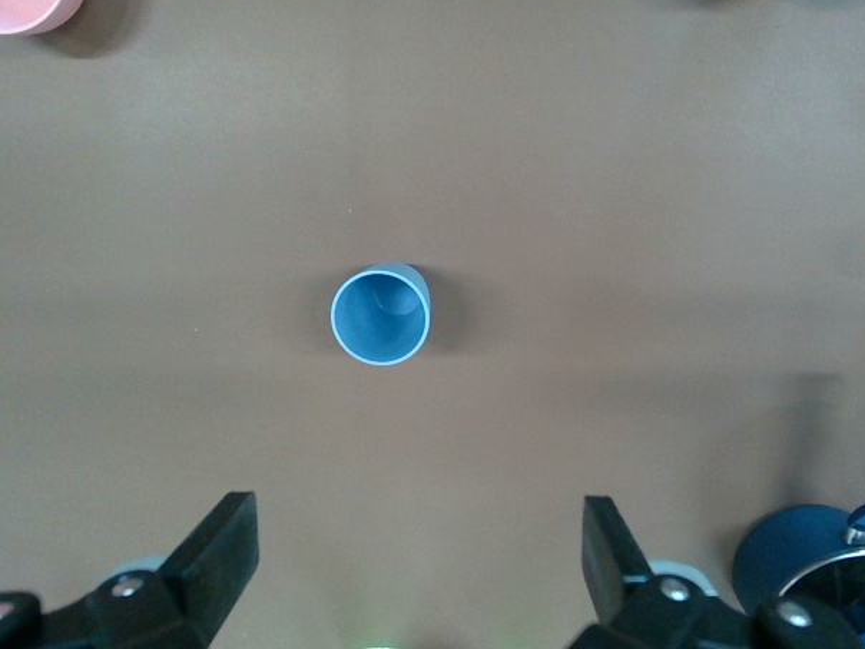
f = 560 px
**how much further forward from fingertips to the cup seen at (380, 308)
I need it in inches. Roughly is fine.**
15 in

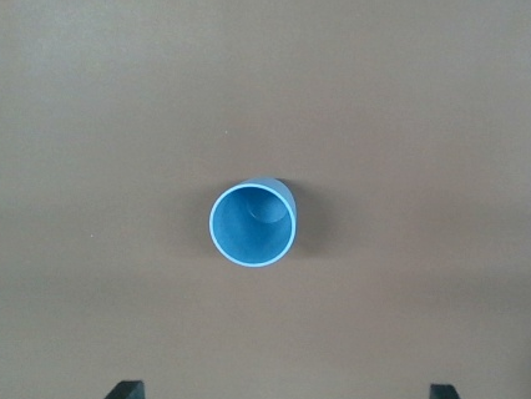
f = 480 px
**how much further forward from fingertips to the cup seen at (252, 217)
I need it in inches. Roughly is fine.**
15 in

